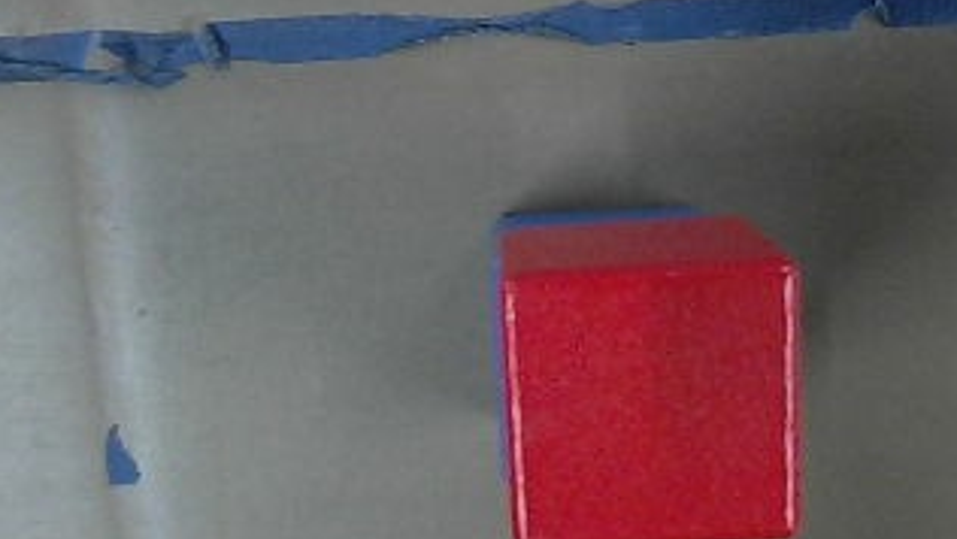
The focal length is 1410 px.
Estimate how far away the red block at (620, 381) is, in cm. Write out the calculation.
Physical size ≈ 5.4 cm
Opposite edges: (504, 381), (801, 381)
Size in pixels = 801 - 504 = 297 px
Distance from the camera = focal length * physical size / size in pixels = 1410 * 5.4 / 297 = 25.6 cm
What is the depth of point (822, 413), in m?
0.354
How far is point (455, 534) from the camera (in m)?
0.360
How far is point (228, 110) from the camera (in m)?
0.334
